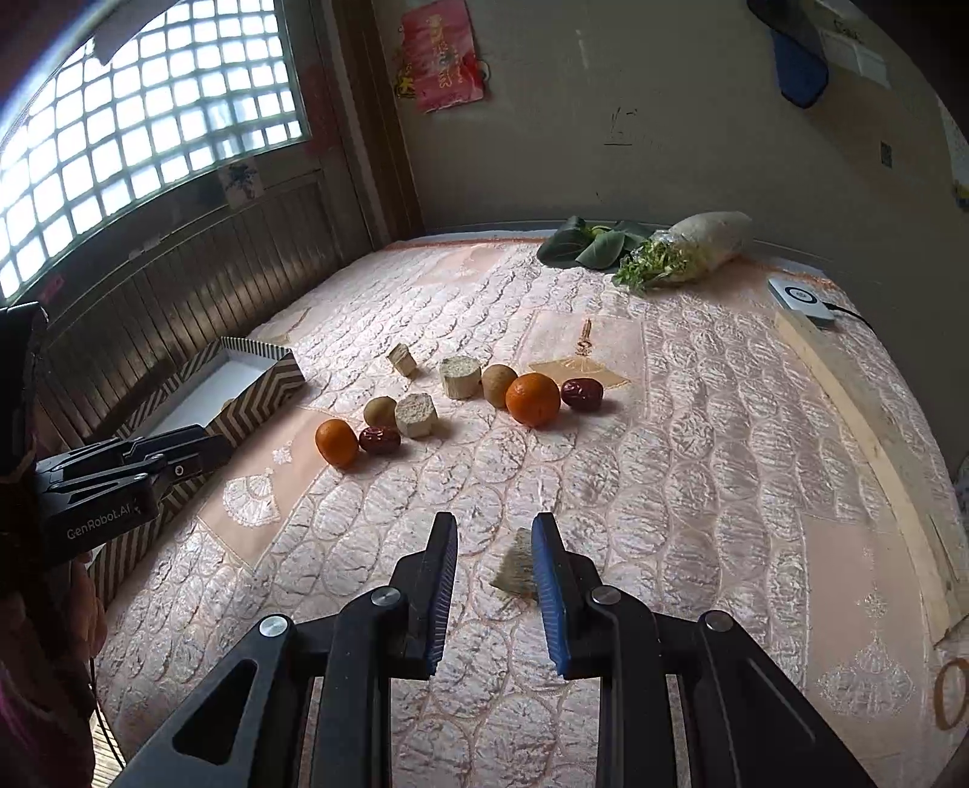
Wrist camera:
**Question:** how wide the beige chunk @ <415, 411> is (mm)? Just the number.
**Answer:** 27

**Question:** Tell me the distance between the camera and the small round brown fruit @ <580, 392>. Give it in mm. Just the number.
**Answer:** 230

